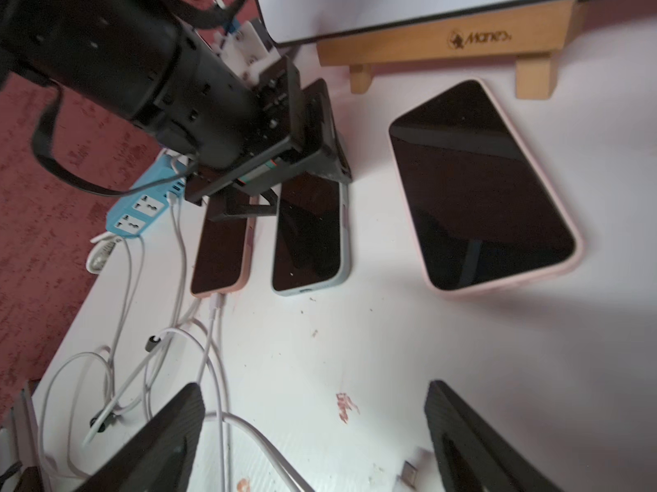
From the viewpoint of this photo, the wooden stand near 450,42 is 7 in away.
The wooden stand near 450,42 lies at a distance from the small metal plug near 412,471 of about 9 in.
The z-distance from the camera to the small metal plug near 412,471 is 6 in.
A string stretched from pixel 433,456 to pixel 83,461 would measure 15 in.
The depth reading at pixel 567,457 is 5 in.
